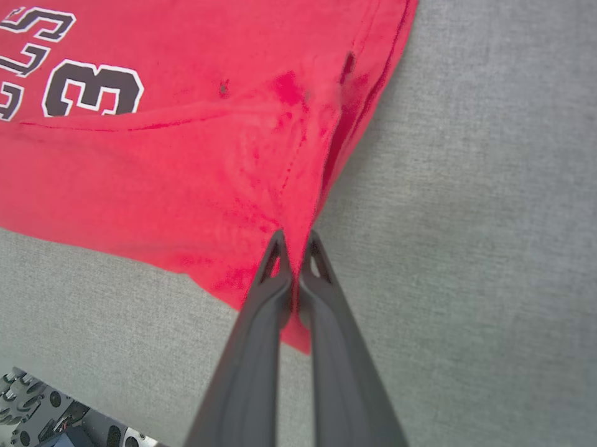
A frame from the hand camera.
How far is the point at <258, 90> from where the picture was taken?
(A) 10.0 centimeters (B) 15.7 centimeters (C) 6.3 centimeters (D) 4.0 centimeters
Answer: (B) 15.7 centimeters
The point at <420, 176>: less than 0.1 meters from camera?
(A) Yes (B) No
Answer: (B) No
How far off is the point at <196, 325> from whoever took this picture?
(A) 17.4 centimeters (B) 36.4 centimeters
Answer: (A) 17.4 centimeters
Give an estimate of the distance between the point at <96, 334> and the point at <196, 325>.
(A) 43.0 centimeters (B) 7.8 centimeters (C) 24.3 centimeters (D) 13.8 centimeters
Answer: (B) 7.8 centimeters
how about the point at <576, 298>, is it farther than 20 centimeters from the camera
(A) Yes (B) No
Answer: (B) No
